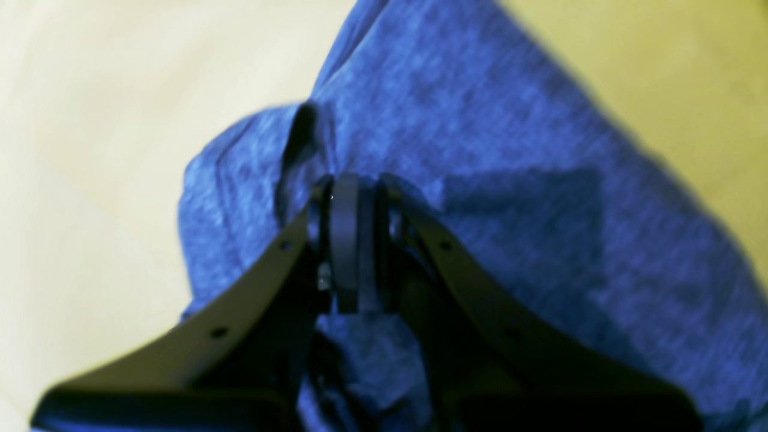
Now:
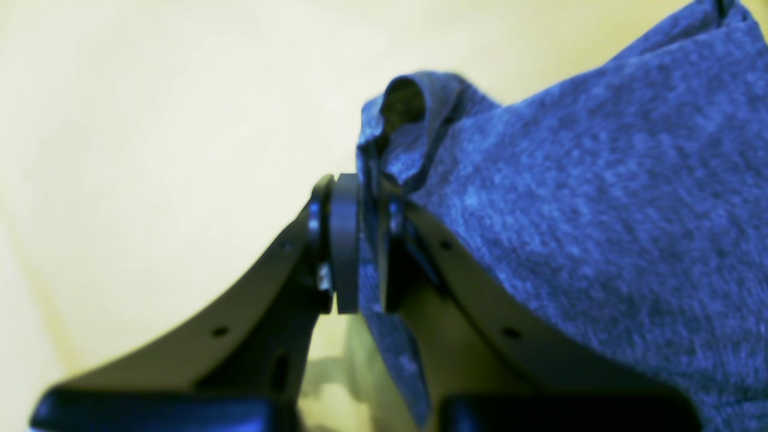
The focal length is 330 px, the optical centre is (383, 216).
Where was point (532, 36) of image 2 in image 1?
out of view
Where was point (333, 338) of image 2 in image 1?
[177, 195]
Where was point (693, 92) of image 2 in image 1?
out of view
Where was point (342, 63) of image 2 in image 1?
out of view
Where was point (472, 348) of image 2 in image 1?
on the gripper
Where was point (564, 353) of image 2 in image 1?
on the gripper
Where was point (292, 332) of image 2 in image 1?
on the gripper
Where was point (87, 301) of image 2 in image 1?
out of view
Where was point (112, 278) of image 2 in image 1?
out of view
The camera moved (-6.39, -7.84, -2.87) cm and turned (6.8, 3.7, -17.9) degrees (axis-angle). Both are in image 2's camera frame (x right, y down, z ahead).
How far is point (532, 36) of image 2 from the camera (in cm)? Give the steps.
Match in image 1: out of view, so can't triangulate
Depth by eye ≈ 17.0 cm
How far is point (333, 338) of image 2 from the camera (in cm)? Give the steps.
Match in image 1: (177, 195)
Lens distortion: small
Corrected for the turn = (177, 195) rotated by (-6.8, -3.7, 17.9) degrees = (160, 166)
Disparity in x = 160 − 333 = -173 px
Pixels from centre = 160 − 383 = -223 px
Depth = (focal length × move right − pixels from centre × move ahead) / disparity = (330 × (-6.39) − (-223) × (-2.87)) / (-173) = (-2108.7 − 640.01) / (-173) = -2748.71 / (-173) = 15.9 cm
